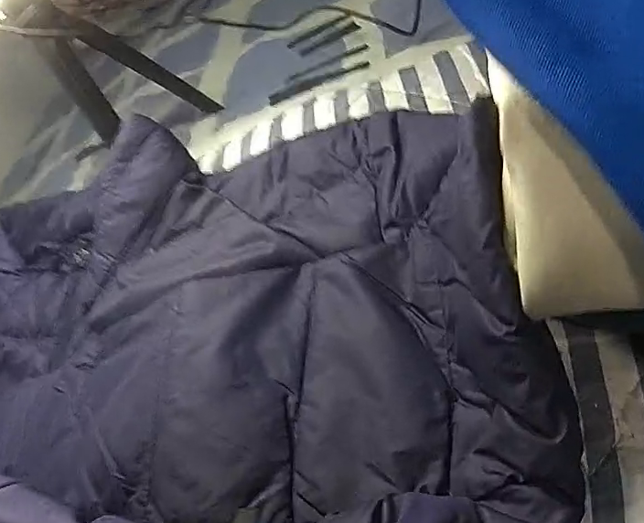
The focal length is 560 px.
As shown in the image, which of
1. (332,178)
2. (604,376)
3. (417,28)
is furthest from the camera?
(417,28)

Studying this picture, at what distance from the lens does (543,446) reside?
150mm

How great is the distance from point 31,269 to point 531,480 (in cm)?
39.5

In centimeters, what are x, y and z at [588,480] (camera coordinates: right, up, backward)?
(8.7, -6.6, -15.7)

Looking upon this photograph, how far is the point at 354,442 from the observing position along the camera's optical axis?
17.3cm

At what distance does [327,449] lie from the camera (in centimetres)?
17.6

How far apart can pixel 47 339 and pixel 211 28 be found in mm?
450

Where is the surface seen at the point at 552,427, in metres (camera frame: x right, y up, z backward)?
(0.069, -0.047, -0.154)

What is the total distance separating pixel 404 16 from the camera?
414mm

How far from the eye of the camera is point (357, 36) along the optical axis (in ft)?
1.421

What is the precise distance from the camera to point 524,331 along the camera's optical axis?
6.55 inches

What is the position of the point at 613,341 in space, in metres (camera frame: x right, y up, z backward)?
(0.104, -0.024, -0.182)

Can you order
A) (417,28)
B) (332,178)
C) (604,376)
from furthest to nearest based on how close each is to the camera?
(417,28) > (332,178) > (604,376)

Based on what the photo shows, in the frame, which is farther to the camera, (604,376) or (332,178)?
(332,178)

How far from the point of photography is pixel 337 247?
0.247 m

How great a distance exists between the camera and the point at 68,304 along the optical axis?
0.350m

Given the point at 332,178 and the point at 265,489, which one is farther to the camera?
the point at 332,178

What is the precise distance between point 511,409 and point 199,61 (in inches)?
21.06

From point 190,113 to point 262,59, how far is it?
81mm

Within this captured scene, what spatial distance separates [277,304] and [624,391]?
0.137m

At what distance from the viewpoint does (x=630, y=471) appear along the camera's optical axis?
15.2 centimetres

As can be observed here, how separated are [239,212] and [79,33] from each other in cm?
24.4
